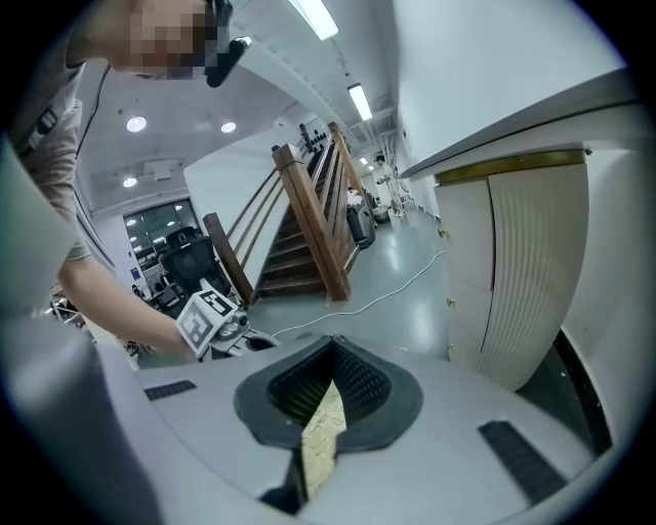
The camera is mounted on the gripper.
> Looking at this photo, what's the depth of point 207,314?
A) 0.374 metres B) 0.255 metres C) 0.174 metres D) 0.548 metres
C) 0.174 metres
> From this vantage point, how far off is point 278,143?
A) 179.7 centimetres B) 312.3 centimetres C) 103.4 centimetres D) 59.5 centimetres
B) 312.3 centimetres
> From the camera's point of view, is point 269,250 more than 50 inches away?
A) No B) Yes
B) Yes
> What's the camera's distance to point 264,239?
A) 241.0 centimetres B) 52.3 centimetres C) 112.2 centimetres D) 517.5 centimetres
A) 241.0 centimetres
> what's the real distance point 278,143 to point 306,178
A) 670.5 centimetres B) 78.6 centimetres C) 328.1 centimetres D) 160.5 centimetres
C) 328.1 centimetres
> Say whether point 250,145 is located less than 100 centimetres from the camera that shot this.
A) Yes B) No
B) No
